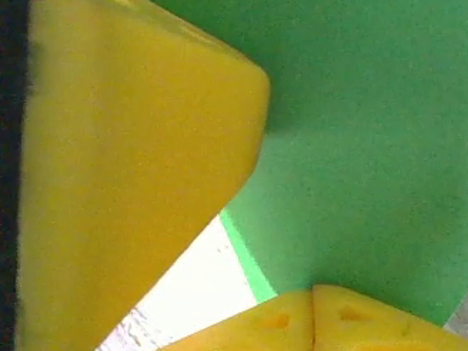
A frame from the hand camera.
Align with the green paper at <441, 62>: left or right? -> Right
